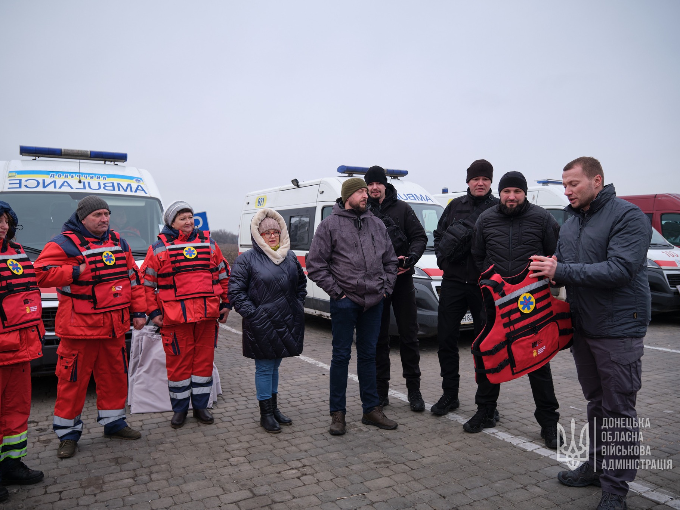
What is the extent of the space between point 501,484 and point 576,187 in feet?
6.60

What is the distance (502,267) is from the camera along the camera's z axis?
13.1 ft

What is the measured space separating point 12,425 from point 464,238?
383 centimetres

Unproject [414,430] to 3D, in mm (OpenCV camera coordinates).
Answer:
(645, 1534, 4330)

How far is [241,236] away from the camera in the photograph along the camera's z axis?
11459 millimetres

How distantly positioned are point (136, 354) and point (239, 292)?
57.6 inches

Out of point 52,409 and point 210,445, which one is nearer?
point 210,445

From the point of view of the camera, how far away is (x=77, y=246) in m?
3.92

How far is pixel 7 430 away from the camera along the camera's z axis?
3335 millimetres

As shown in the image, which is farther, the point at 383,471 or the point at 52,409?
the point at 52,409

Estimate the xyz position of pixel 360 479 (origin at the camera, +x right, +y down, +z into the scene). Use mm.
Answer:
(142, 1555, 3422)

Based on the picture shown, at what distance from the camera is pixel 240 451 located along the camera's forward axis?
12.7 ft

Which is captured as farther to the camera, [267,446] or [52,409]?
[52,409]

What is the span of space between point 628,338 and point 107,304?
3724 millimetres

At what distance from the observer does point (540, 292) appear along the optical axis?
3.38m

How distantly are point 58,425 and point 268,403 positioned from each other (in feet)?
5.49

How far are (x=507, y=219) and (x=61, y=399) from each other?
12.7 feet

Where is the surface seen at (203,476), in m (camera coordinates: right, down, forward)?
(-0.97, 1.56, 3.45)

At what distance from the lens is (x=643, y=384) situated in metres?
5.63

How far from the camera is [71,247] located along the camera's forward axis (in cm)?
389

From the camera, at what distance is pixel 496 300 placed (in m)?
3.49

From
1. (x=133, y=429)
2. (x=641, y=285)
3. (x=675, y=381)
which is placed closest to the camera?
(x=641, y=285)

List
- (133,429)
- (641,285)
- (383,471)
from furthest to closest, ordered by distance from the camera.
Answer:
(133,429), (383,471), (641,285)
